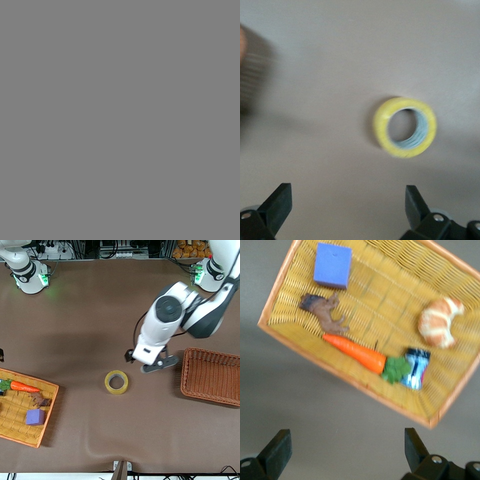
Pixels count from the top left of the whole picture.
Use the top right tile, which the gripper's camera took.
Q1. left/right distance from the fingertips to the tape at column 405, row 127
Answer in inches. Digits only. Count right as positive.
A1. 4.0

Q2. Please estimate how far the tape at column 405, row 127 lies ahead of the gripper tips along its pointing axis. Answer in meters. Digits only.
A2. 0.241

